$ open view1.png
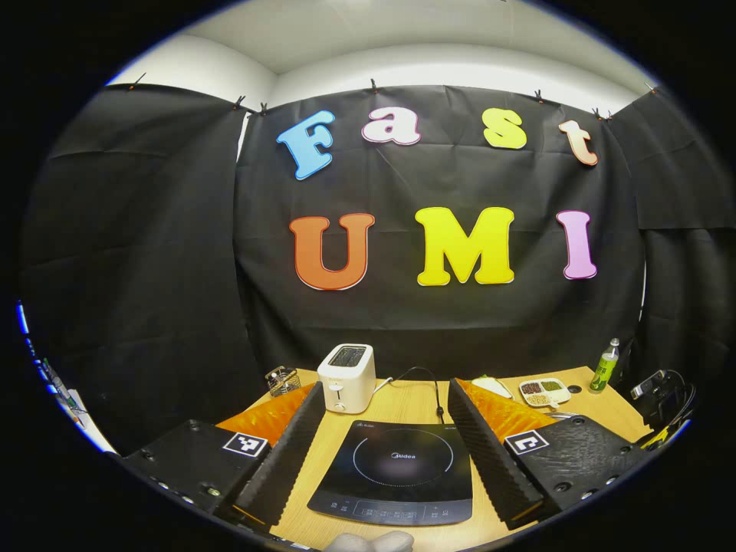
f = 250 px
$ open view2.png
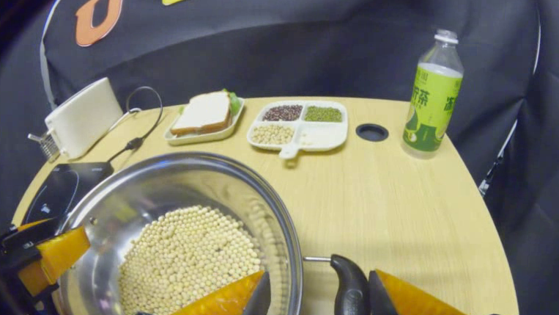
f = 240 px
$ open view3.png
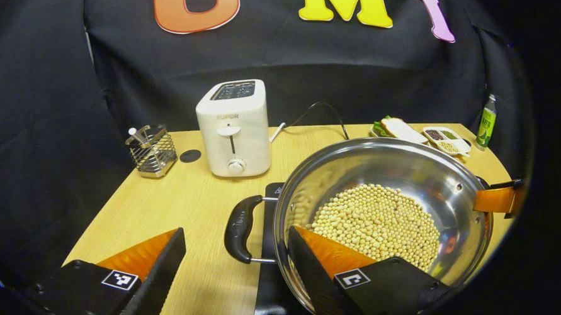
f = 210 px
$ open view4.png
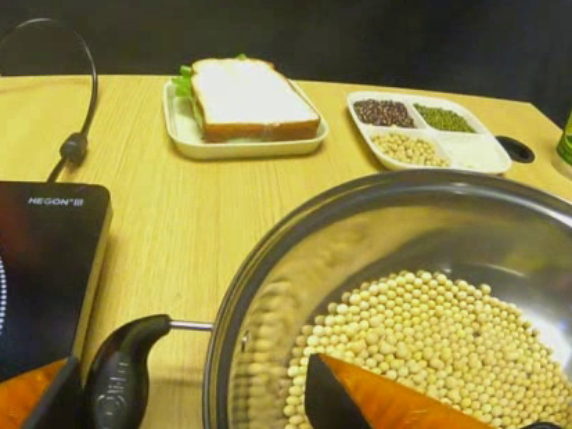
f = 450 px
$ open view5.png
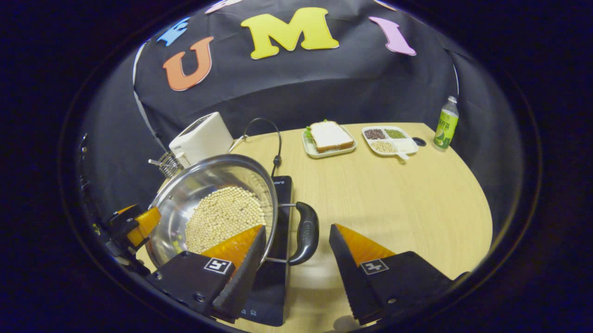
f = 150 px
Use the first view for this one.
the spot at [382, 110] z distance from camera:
0.81 meters
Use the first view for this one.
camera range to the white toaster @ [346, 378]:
0.54 meters
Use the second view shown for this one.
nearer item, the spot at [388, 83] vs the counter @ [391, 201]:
the counter @ [391, 201]
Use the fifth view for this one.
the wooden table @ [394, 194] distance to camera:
0.28 meters
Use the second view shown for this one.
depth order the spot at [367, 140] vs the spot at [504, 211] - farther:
the spot at [504, 211]
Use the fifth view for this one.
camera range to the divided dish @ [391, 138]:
0.40 meters
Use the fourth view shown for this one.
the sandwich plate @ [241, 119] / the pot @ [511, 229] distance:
0.23 meters
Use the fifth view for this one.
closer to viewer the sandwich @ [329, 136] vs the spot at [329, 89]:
the sandwich @ [329, 136]
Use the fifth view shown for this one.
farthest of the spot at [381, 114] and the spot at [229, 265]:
the spot at [381, 114]
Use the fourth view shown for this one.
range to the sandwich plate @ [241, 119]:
0.35 meters
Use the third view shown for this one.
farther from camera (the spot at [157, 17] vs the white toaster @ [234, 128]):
the spot at [157, 17]
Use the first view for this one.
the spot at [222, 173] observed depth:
0.79 meters
